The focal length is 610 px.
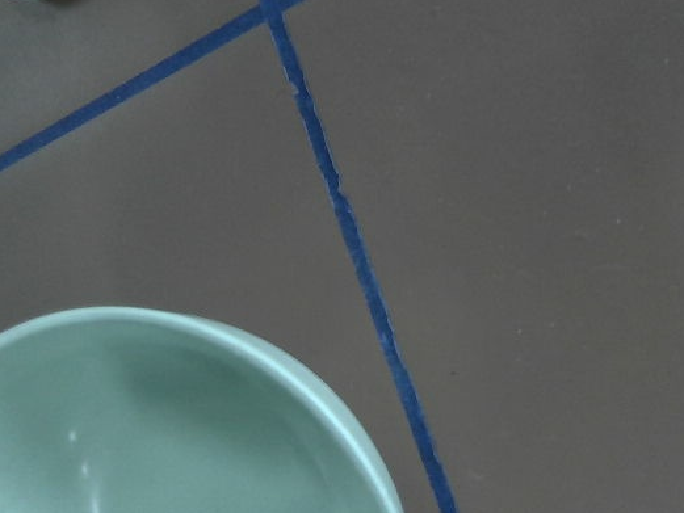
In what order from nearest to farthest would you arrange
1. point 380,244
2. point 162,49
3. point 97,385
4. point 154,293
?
point 97,385
point 380,244
point 162,49
point 154,293

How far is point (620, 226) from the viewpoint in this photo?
27.1 cm

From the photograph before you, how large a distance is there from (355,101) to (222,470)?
0.193 meters

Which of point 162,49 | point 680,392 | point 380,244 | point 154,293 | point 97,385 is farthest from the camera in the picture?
point 154,293

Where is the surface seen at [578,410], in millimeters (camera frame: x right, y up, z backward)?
(114, -74, -291)

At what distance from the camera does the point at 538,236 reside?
28.6 cm

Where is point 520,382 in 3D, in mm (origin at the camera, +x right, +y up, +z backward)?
(88, -62, -300)

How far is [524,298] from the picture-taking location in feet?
0.961

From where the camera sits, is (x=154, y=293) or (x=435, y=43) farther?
(x=154, y=293)

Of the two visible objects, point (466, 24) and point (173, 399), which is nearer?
point (173, 399)

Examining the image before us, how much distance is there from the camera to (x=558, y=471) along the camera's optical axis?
299 mm

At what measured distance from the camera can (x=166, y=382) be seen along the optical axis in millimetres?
192

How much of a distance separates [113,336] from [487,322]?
183 mm

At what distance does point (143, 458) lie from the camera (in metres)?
0.198

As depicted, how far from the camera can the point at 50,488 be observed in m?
0.195

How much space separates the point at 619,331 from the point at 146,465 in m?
0.210

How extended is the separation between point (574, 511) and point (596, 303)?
4.13 inches

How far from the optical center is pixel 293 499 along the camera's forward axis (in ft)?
0.639

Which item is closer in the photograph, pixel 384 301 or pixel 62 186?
pixel 384 301

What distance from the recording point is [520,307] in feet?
0.966

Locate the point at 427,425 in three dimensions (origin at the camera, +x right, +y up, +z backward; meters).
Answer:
(0.045, -0.089, -0.322)

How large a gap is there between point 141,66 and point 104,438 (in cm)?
24.0

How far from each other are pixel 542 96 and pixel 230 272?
0.195 metres
